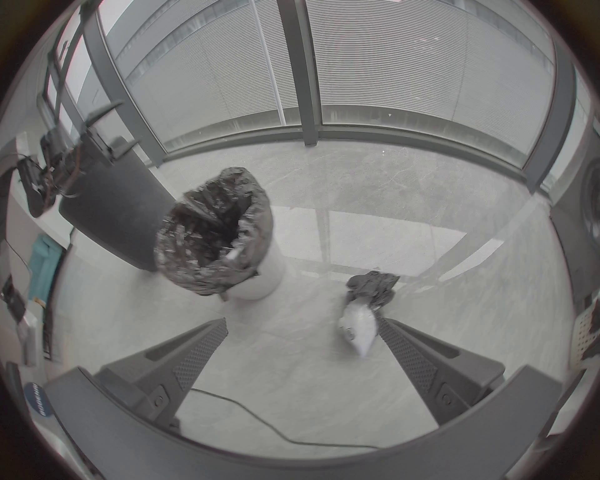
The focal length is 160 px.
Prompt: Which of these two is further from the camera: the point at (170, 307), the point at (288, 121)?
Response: The point at (288, 121)

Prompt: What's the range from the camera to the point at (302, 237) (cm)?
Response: 49.2 centimetres

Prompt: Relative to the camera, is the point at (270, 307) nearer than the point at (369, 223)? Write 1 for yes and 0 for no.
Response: 1

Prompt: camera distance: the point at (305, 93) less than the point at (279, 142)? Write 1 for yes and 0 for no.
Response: 1

